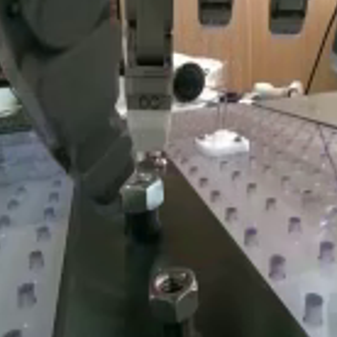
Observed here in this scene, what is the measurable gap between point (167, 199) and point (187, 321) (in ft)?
0.331

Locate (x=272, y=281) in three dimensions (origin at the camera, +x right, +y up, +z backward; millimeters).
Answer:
(40, -33, -128)

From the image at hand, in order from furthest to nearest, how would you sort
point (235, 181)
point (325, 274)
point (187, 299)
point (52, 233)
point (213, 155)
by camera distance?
point (213, 155), point (235, 181), point (52, 233), point (325, 274), point (187, 299)

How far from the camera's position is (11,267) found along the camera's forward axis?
0.536ft

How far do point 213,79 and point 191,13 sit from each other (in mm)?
1541

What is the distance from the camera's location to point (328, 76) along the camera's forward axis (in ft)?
10.178

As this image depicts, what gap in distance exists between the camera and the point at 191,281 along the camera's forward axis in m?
0.093

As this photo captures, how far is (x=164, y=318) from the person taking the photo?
90 mm

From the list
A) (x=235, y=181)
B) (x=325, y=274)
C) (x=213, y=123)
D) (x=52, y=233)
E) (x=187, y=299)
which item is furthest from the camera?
(x=213, y=123)

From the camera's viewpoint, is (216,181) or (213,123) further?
(213,123)

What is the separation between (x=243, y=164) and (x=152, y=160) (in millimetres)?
69

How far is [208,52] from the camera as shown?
2.703 meters

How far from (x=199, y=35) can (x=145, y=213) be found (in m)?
2.657

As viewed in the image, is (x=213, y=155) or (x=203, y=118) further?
(x=203, y=118)

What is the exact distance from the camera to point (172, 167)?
0.241 m

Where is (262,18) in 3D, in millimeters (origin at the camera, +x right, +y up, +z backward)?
(827, 999, -2821)

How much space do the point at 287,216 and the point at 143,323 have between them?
0.320 feet

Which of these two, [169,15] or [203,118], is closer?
[169,15]

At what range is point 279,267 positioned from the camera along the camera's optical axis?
13.5 cm

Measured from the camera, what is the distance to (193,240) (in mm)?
148

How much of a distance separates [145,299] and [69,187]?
15.5cm

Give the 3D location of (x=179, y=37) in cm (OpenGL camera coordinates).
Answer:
(8.8, 78.7, -263.2)

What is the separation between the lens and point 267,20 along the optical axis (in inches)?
111.68
